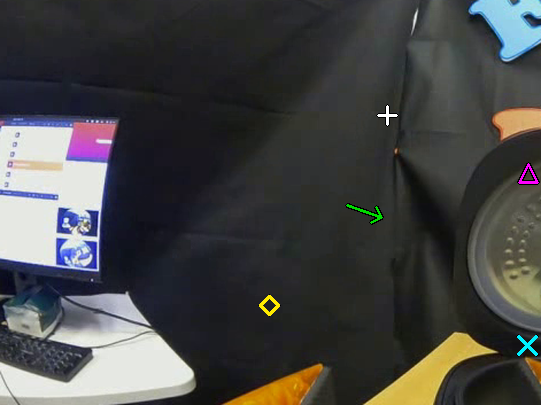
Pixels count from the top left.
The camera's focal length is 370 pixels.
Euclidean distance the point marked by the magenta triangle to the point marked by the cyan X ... 18.7 centimeters.
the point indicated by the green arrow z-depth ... 92.9 centimeters.
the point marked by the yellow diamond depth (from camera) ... 85.8 centimeters.
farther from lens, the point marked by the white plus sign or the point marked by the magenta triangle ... The point marked by the white plus sign.
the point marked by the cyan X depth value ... 24.9 centimeters.
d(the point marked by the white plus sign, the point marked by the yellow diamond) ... 65.7 centimeters.
